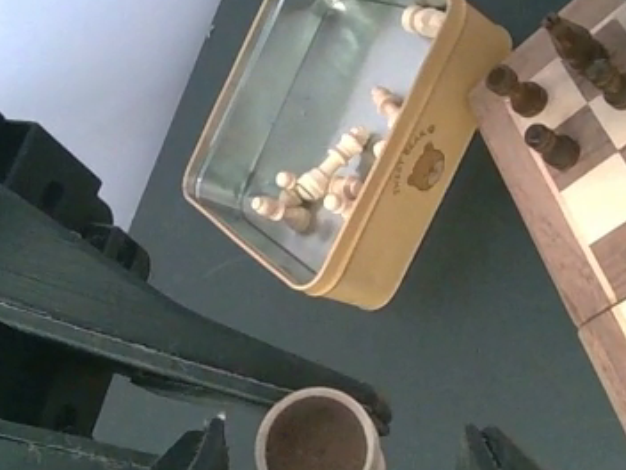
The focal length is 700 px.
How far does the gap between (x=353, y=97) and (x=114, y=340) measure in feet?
1.258

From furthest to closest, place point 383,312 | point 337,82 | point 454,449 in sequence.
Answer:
point 337,82, point 383,312, point 454,449

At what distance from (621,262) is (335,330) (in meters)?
0.194

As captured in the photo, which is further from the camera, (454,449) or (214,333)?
(454,449)

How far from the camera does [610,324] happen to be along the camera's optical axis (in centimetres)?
27.9

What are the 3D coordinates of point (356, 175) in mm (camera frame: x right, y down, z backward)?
(28, -38, -438)

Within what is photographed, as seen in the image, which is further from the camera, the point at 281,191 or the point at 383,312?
the point at 281,191

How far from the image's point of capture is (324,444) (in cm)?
10.2

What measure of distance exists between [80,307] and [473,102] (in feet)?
0.959

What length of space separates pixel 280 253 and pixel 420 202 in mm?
118

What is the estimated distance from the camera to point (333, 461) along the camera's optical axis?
101mm

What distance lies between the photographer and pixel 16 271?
11.0cm

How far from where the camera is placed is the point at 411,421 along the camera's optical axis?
372 mm

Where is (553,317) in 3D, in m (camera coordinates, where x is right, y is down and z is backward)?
(0.113, 0.039, -0.326)

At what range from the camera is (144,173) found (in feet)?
2.484

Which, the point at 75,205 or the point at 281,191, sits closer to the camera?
the point at 75,205

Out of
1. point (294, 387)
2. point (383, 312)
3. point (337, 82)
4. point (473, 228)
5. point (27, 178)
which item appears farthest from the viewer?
point (337, 82)

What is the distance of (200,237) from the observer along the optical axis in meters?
0.581

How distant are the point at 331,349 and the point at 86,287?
33.1 centimetres

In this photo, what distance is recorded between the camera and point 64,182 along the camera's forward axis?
0.165m

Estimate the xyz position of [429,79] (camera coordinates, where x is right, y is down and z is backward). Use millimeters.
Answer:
(60, -80, -355)

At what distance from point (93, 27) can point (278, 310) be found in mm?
377

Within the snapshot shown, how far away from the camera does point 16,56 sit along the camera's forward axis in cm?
65.0
